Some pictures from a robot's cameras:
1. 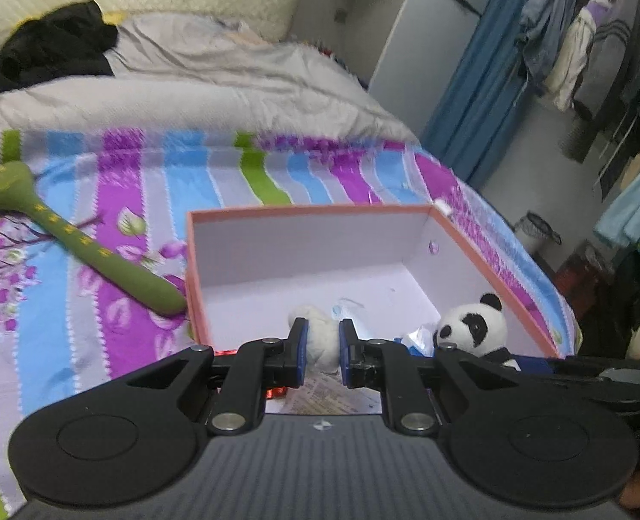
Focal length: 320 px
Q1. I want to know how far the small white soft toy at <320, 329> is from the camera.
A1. 14.1 centimeters

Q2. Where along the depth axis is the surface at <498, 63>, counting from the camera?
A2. 160.2 centimeters

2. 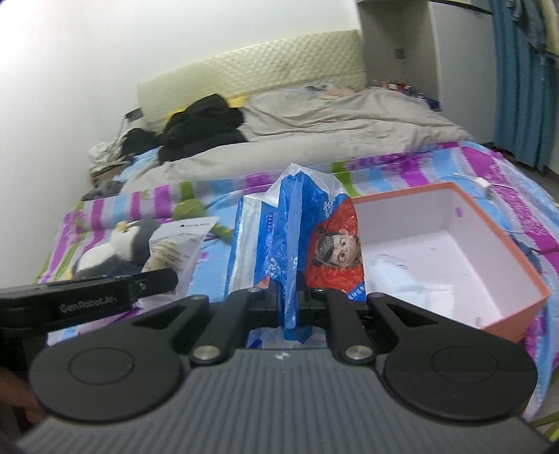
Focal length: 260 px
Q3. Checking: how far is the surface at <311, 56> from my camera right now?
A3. 166.1 centimeters

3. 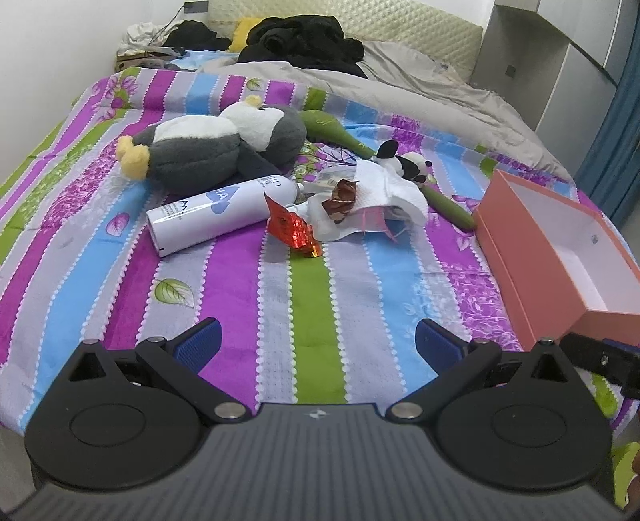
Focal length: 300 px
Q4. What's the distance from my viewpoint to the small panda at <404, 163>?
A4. 47.4 centimeters

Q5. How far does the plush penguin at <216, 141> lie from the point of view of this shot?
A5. 38.3 centimeters

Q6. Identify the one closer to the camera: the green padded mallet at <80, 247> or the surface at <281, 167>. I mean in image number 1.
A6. the green padded mallet at <80, 247>

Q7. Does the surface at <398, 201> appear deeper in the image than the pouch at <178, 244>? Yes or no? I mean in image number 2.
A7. yes

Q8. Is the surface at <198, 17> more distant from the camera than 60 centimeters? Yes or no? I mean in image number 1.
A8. yes

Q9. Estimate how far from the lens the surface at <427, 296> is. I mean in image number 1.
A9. 46.3 centimeters

